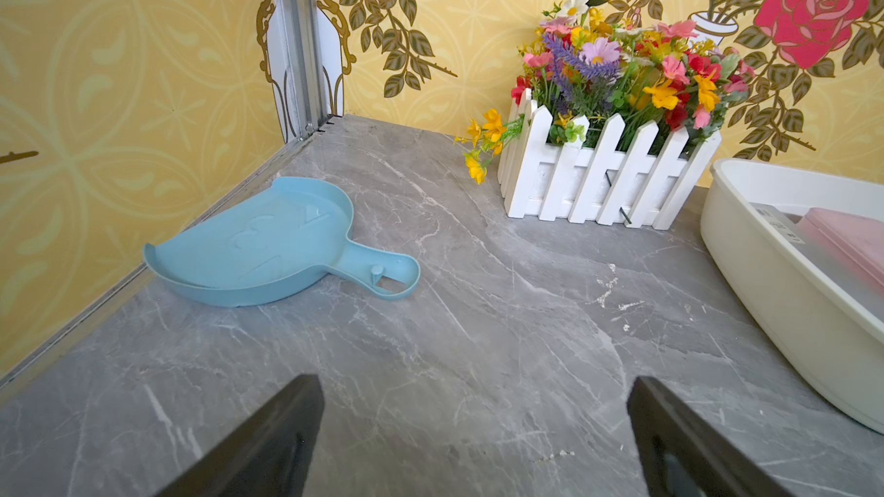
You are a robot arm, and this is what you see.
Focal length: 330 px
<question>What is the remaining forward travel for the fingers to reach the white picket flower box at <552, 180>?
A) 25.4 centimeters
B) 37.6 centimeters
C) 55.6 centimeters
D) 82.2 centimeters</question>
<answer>A</answer>
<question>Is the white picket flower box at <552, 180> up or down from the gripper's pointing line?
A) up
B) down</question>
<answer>B</answer>
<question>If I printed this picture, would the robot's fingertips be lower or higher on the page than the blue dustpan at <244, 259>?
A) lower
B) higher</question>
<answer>A</answer>
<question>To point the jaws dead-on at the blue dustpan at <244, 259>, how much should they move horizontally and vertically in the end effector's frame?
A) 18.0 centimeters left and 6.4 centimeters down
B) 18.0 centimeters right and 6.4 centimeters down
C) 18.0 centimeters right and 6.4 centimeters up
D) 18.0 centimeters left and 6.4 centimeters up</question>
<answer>A</answer>
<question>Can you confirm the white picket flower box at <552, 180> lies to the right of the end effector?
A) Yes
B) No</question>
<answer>A</answer>
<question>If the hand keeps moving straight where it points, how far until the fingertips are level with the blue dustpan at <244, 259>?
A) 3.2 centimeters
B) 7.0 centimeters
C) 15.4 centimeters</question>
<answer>C</answer>
